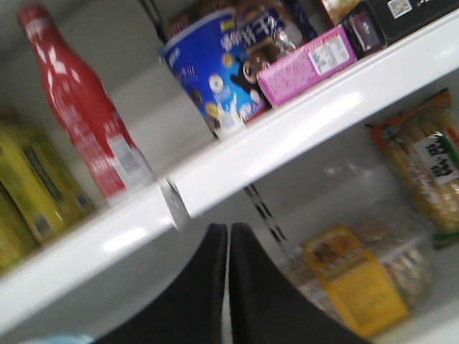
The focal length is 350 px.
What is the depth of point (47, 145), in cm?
62.0
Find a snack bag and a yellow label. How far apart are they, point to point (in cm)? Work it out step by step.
Snack bag: at (418, 140), depth: about 52.9 cm
Yellow label: at (357, 284), depth: about 41.5 cm
Gap in the image plane: about 21.9 cm
Depth gap = 52.9 - 41.5 = 11.4 cm
Distance = sqrt(gap in the image plane^2 + depth gap^2) = sqrt(21.9^2 + 11.4^2) = 24.7 cm
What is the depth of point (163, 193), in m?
0.280
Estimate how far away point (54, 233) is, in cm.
53.9
